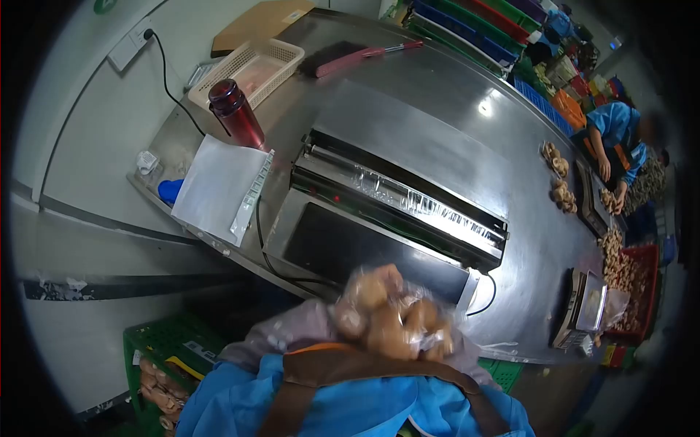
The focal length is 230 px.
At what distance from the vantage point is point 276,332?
28.1 cm

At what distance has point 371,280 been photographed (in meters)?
0.259

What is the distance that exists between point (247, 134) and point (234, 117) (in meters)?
0.085

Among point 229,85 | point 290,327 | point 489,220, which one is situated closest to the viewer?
point 290,327

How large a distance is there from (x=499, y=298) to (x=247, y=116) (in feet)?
2.837

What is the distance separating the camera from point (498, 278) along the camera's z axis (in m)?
0.563

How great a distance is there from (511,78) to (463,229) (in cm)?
253.9

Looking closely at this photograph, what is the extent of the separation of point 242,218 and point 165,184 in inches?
12.75

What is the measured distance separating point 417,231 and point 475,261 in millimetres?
162

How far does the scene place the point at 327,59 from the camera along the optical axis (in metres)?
0.635

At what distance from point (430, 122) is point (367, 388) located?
1.741ft

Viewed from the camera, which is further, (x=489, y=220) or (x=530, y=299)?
(x=530, y=299)

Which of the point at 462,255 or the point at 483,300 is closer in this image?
the point at 462,255

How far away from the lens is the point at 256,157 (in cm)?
52.8

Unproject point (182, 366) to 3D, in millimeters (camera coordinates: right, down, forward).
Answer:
(-374, 337, 297)

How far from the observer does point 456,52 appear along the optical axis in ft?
2.489

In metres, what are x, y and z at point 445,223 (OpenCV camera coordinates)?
(0.184, 0.019, 0.418)

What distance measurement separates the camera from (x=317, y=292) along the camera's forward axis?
0.534 metres

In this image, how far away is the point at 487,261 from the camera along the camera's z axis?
1.384 ft

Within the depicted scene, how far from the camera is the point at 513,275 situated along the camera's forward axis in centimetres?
56.7

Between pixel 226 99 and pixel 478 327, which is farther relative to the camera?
pixel 478 327

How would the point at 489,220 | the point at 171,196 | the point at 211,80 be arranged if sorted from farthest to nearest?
the point at 211,80 → the point at 171,196 → the point at 489,220

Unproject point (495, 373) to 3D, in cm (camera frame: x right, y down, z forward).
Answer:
(59.6, 66.6, 61.0)
